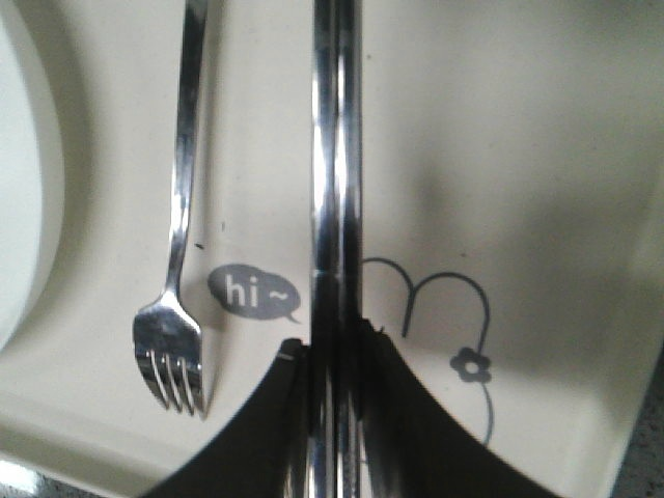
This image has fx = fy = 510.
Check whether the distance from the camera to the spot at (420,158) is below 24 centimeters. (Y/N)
Y
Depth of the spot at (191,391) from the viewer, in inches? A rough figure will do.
7 inches
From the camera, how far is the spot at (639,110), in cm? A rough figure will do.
13 centimeters
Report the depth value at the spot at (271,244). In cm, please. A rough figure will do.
16 centimeters
